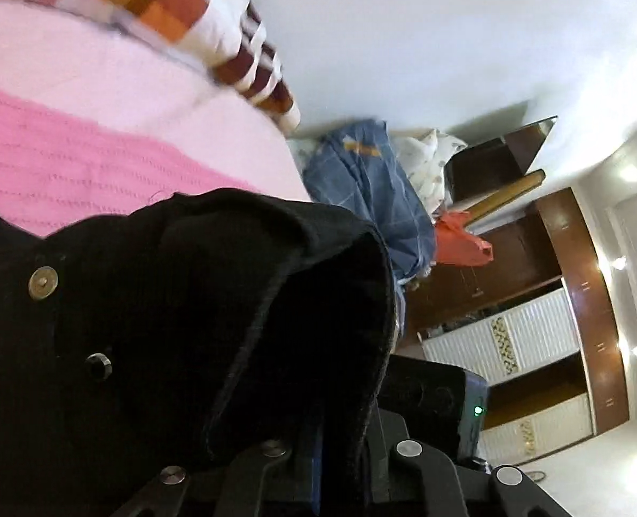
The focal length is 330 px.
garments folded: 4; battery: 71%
1. How far away does the spot at column 135, row 343 sit from the point where this was shot?
From where the picture was taken, the spot at column 135, row 343 is about 9.3 centimetres away.
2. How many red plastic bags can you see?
There is one red plastic bag.
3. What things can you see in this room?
I can see a black garment with metal buttons, a bed with pink bedding, some blue fabric, a red bag, a brown wardrobe and part of a black gripper.
4. Camera-to-wooden wardrobe at column 567, row 321 range?
Judging by eye, the wooden wardrobe at column 567, row 321 is 307.9 centimetres from the camera.
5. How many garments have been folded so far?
So far, 4 garments have been folded.
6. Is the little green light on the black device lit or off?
The little green light is lit.
7. Who's farther from the camera here, the spot at column 99, row 165 or the spot at column 242, row 167?
For the spot at column 99, row 165 versus the spot at column 242, row 167, the deeper object is the spot at column 242, row 167.
